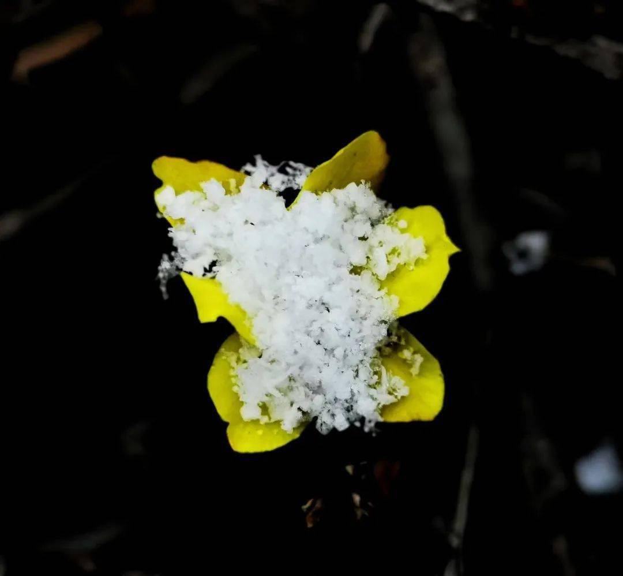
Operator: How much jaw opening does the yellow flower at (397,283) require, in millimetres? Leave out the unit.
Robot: 21
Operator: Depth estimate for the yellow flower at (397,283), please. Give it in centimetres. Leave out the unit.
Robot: 5.5
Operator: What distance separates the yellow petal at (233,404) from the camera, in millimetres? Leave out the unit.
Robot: 55
